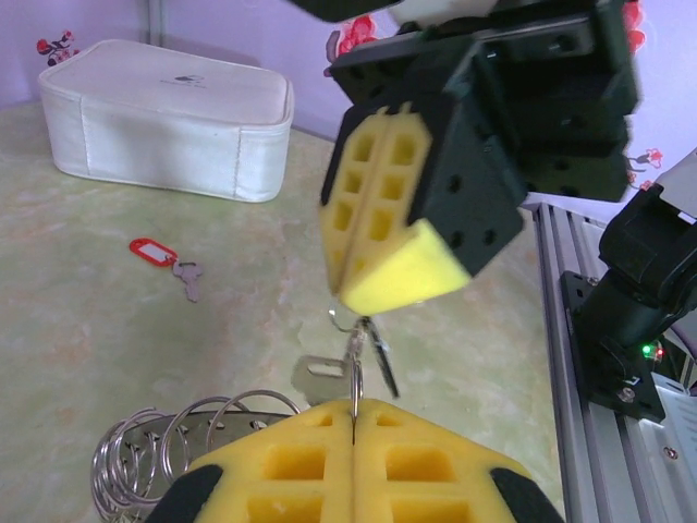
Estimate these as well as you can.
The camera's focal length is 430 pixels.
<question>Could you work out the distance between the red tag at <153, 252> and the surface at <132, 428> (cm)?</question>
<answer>18.0 centimetres</answer>
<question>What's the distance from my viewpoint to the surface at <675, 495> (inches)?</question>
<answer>12.1 inches</answer>
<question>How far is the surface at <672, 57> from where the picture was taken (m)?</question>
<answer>0.544 metres</answer>
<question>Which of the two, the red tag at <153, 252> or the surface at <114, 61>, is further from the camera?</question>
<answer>the surface at <114, 61></answer>
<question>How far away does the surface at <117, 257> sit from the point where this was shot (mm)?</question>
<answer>373 millimetres</answer>
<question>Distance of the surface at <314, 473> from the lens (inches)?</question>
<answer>2.8 inches</answer>
